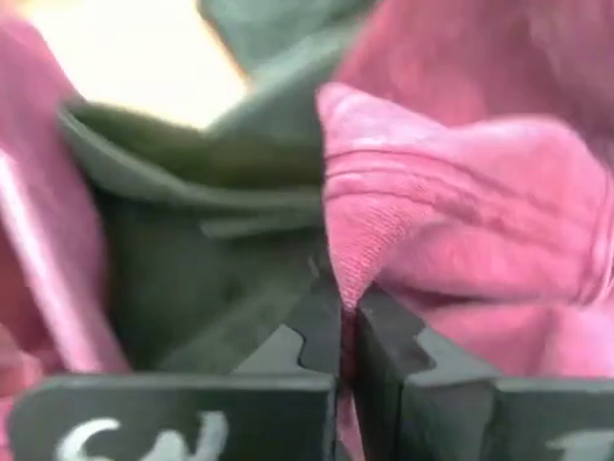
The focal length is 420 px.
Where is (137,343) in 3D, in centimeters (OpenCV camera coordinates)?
(-6.3, 4.2, 15.3)

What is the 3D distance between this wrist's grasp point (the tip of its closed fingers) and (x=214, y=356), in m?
0.060

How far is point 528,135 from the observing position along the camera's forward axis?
0.113 metres

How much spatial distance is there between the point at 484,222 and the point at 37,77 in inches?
5.42

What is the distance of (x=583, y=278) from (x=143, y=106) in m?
0.194

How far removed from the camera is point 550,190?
115mm

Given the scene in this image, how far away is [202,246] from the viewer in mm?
154

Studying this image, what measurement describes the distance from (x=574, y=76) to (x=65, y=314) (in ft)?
0.502

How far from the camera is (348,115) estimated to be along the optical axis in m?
0.105

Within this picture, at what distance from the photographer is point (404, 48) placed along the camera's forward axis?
0.120m

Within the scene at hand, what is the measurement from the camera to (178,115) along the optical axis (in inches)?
7.81

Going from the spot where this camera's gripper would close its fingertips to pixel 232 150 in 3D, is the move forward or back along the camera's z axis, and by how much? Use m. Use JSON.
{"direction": "forward", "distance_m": 0.029}

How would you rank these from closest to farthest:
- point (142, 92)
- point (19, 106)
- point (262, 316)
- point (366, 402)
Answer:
point (366, 402), point (19, 106), point (262, 316), point (142, 92)

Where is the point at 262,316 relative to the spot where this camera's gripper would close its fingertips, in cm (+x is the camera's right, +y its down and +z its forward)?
(-2.4, 1.2, 3.8)

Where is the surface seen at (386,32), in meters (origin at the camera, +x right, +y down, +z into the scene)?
(0.023, -0.057, 0.119)

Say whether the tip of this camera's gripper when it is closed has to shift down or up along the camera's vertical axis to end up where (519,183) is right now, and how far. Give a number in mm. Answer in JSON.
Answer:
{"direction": "up", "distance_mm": 31}

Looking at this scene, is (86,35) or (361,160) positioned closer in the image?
(361,160)

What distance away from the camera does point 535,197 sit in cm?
11.3

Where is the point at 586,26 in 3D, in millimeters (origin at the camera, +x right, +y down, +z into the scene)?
(75, -55, 111)

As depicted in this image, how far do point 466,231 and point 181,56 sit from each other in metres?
0.167

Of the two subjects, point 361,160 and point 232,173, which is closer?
point 361,160

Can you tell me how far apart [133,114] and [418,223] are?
0.093 meters

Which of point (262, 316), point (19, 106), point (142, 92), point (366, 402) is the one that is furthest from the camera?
point (142, 92)

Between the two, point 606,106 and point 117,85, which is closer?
point 606,106

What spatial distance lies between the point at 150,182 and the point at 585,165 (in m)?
0.131

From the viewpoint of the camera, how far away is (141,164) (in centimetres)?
12.9

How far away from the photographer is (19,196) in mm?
105
